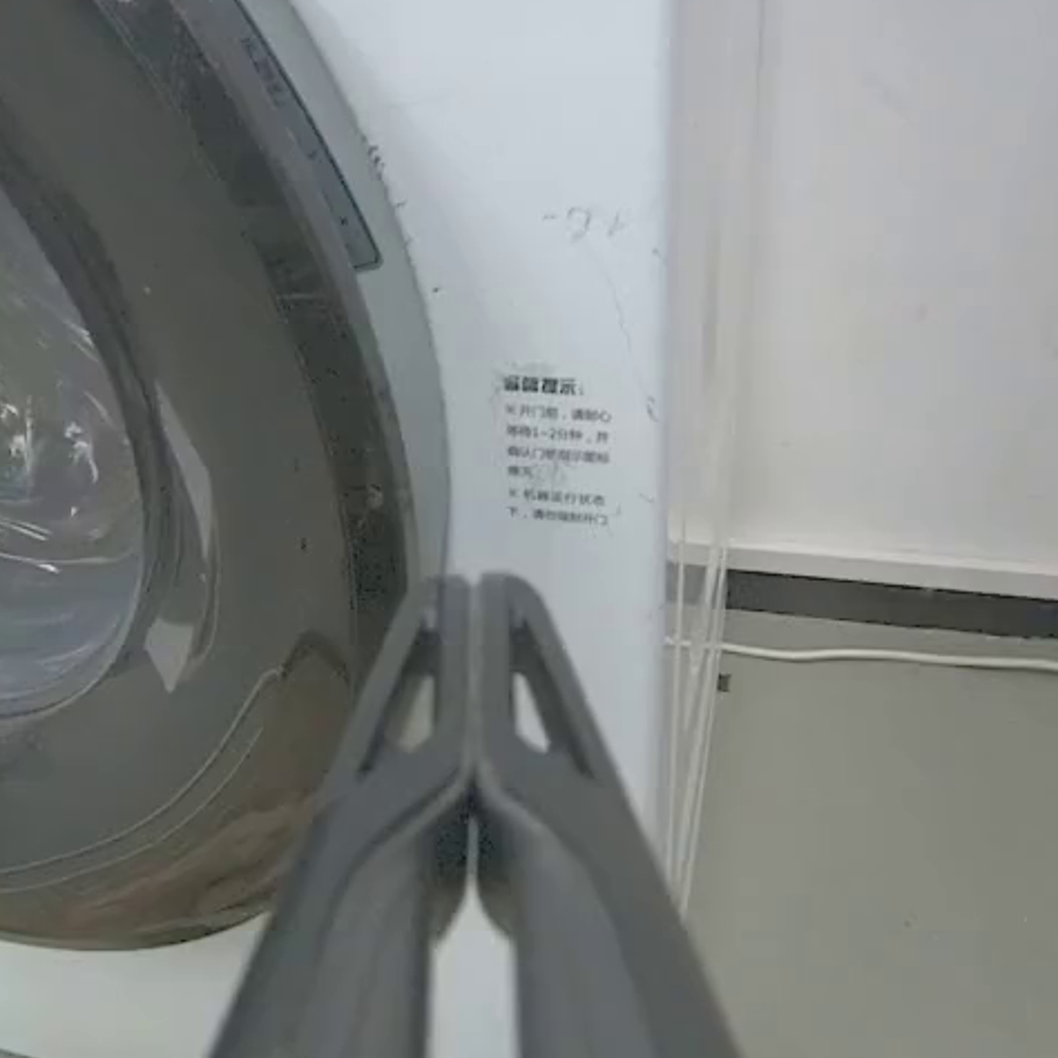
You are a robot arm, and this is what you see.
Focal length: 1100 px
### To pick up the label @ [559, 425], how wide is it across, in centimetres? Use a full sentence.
The label @ [559, 425] measures 3.0 cm across.

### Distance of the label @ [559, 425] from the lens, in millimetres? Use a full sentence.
The estimated depth of the label @ [559, 425] from the camera is 297 mm.

